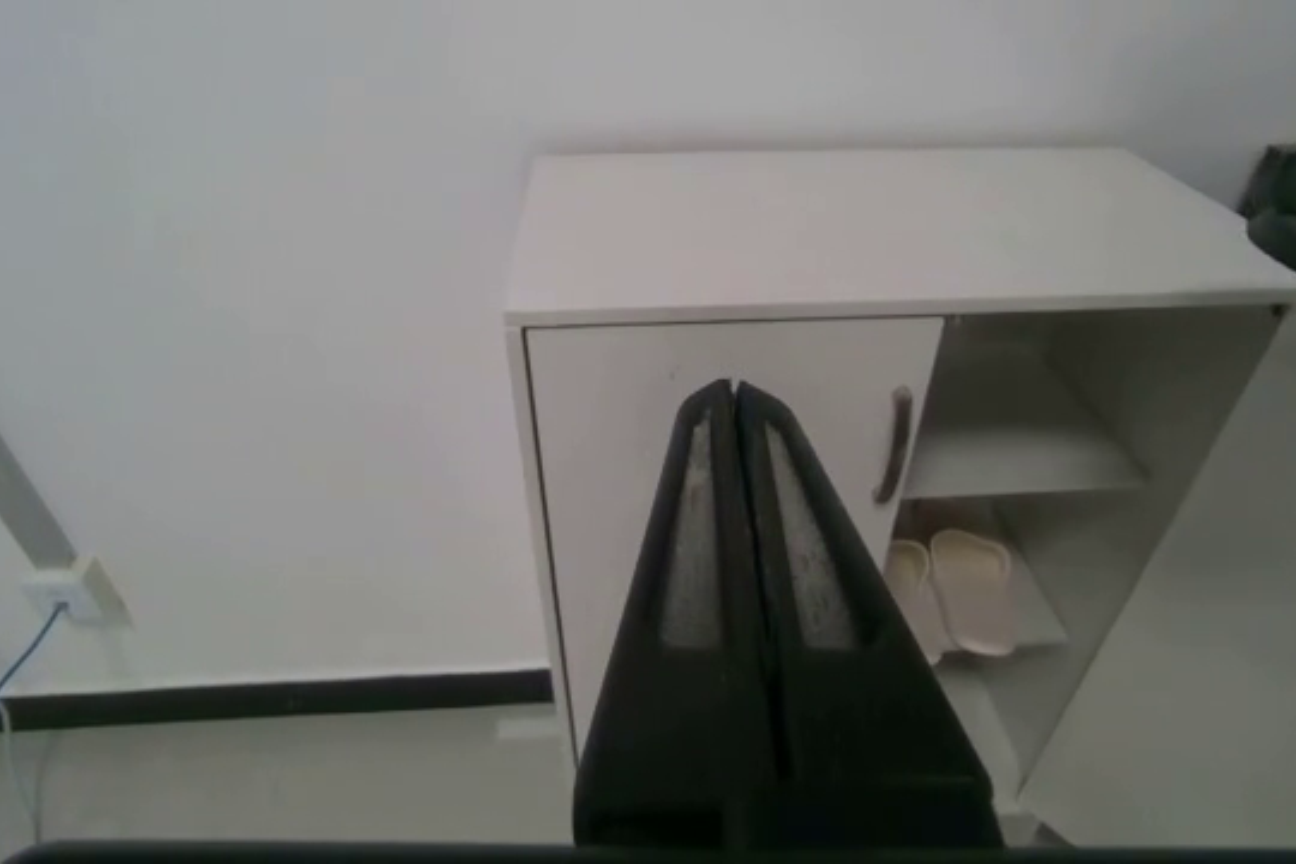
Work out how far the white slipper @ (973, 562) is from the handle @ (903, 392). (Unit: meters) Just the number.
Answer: 0.382
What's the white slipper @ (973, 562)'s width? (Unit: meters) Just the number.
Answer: 0.065
